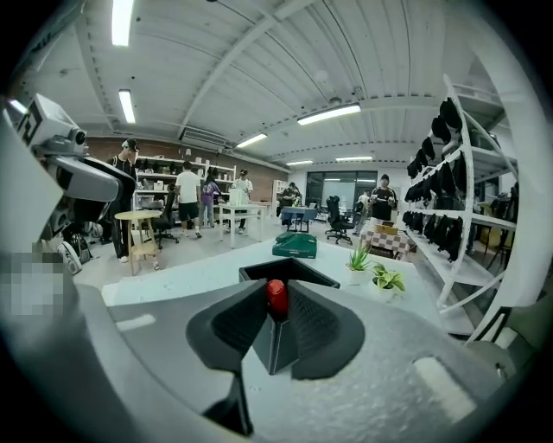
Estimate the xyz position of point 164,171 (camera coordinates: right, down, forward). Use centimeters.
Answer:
(-291.1, -118.0, 267.4)

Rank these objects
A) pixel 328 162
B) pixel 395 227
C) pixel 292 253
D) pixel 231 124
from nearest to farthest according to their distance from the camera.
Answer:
pixel 292 253, pixel 395 227, pixel 231 124, pixel 328 162

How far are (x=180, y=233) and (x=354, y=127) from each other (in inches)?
191.48

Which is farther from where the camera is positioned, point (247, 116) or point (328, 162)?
point (328, 162)

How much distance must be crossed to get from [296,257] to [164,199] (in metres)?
3.999

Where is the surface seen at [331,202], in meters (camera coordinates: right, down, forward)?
(1.408, -0.369, 3.206)

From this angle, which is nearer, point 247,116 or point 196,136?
point 247,116

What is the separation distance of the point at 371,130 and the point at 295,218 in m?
3.083

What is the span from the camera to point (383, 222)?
146.7 cm

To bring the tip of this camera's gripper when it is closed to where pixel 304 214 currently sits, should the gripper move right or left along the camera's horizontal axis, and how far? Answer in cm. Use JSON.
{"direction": "right", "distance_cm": 71.3}

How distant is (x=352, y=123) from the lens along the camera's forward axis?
2.315 meters

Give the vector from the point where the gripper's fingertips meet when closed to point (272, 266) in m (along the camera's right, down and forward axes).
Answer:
(0.001, 0.017, 0.072)

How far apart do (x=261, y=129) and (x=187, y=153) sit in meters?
2.152

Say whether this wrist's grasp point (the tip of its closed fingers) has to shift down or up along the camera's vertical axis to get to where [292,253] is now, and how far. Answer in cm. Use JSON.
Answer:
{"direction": "down", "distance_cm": 7.5}

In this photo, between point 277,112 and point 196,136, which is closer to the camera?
point 277,112

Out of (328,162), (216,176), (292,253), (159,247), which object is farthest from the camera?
(328,162)

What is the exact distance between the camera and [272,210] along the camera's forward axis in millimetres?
5572

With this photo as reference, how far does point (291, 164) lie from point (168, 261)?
5064mm

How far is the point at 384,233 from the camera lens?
1.386 m

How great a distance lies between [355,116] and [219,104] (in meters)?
2.825

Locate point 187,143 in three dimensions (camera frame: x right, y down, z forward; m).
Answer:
(-2.778, -2.294, 3.261)

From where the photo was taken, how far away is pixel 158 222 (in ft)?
6.079

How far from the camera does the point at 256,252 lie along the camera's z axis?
0.477 metres

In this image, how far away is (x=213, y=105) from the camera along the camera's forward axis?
2.059m

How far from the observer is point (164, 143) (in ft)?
9.250

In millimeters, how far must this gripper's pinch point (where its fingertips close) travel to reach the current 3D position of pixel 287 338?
80

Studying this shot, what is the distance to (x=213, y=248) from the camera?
216.3 cm
